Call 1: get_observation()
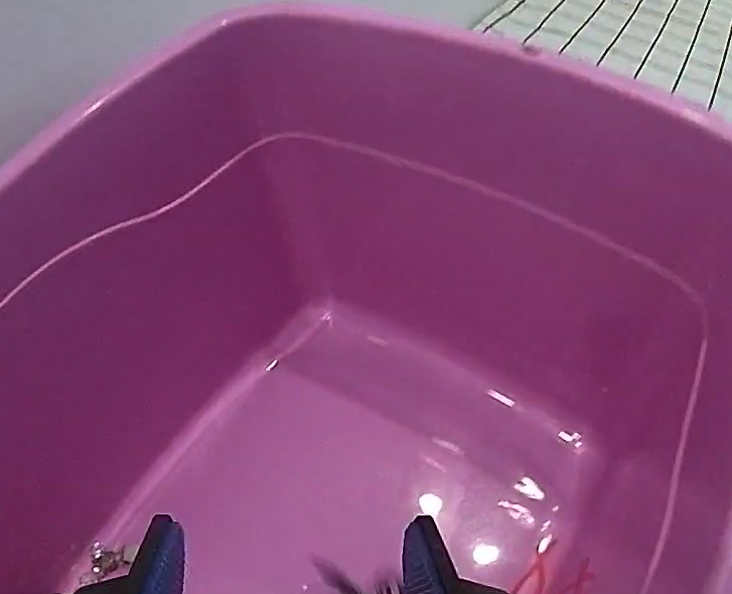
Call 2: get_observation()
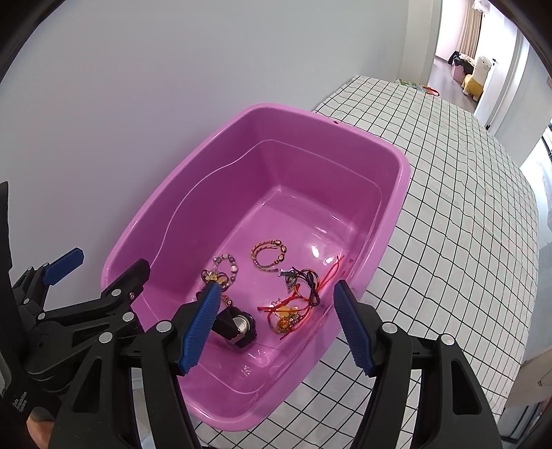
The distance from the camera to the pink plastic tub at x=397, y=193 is 7.2 inches.
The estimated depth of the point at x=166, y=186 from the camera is 9.2 inches.
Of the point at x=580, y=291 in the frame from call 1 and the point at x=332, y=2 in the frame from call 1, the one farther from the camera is the point at x=332, y=2 in the frame from call 1.
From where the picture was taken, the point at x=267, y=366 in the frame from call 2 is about 11.4 inches away.
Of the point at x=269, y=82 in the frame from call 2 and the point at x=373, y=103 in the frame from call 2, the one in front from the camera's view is the point at x=269, y=82 in the frame from call 2.
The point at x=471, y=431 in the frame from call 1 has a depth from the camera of 12.1 inches.
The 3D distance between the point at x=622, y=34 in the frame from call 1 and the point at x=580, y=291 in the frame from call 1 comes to 18.5 inches.
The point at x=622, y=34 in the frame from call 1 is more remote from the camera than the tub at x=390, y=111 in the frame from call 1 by 12.9 inches.
